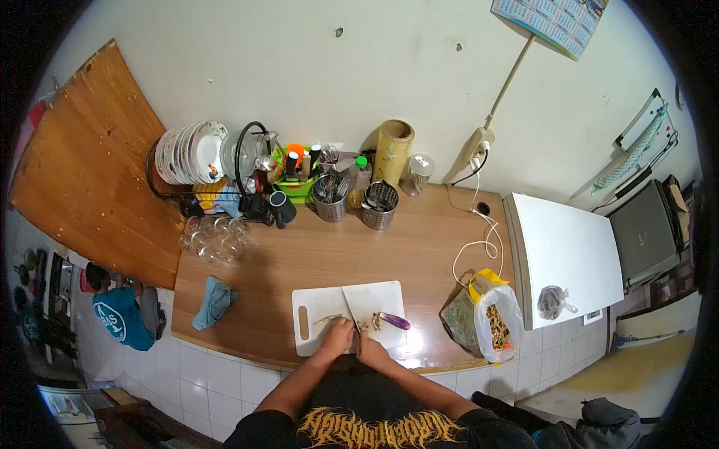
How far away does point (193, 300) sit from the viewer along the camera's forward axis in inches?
27.54

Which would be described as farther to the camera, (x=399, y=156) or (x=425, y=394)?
(x=399, y=156)

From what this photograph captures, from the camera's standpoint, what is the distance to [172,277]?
2.376ft

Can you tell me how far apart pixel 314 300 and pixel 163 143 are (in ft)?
2.355

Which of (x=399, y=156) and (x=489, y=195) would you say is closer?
(x=399, y=156)

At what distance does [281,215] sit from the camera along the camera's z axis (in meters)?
0.767

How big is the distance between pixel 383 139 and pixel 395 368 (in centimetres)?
63.0

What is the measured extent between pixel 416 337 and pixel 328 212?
51.9cm

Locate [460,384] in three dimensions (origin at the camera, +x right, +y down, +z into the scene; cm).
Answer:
(73.3, 106.3, 126.7)

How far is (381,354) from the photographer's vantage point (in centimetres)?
58.1

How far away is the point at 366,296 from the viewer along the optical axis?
0.748 meters

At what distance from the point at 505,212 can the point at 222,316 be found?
1.224m

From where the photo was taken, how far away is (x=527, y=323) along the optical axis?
2.133 ft

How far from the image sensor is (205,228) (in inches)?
29.32

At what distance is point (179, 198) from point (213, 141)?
0.339 metres

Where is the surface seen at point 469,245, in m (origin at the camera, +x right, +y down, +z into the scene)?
(0.432, 0.038, 0.816)

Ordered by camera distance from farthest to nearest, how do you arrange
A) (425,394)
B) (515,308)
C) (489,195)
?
(489,195), (515,308), (425,394)

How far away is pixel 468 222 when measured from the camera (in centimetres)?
84.9

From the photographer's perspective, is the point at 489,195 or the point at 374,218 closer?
the point at 374,218

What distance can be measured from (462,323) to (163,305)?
2.135 meters

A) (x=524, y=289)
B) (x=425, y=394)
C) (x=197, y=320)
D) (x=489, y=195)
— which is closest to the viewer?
(x=425, y=394)

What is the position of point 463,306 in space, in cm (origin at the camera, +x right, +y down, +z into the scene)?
(34.5, 23.0, 66.8)

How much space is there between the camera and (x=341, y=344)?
61.1cm
